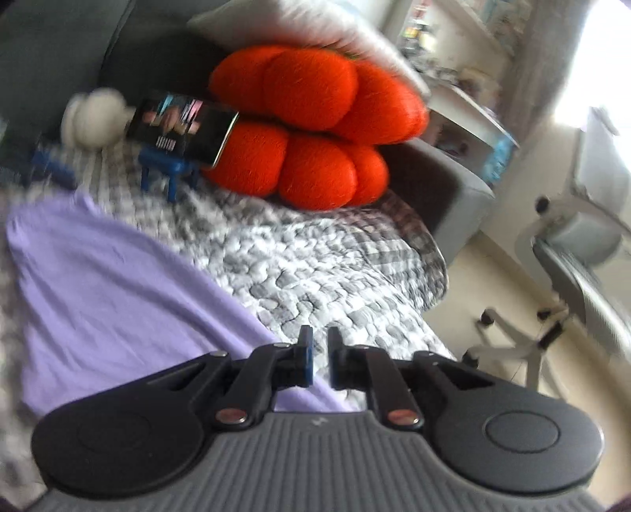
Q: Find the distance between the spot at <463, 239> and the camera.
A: About 560 mm.
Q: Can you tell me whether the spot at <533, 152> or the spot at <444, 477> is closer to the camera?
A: The spot at <444, 477>.
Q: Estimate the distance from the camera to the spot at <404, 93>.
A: About 363 mm.
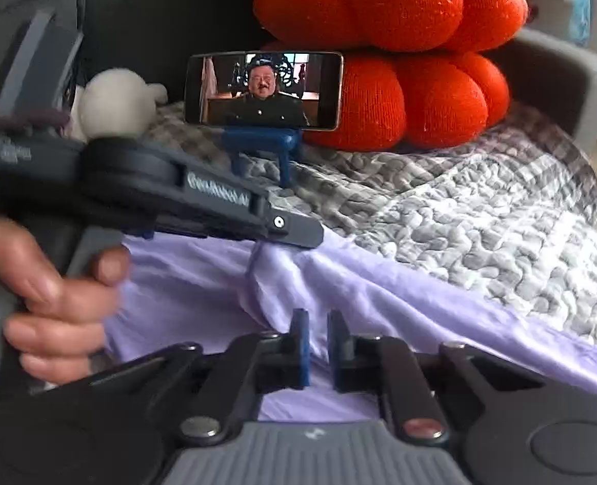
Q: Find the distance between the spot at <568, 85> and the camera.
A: About 397 mm.
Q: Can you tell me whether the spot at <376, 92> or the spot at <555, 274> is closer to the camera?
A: The spot at <555, 274>.
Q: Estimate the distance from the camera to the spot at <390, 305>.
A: About 186 mm.
